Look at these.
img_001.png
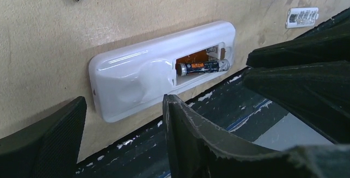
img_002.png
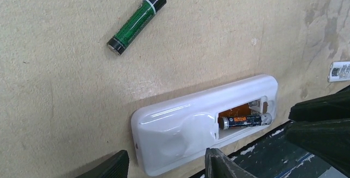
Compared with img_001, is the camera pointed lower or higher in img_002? Higher.
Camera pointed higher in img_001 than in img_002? No.
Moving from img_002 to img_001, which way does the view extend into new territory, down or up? Down.
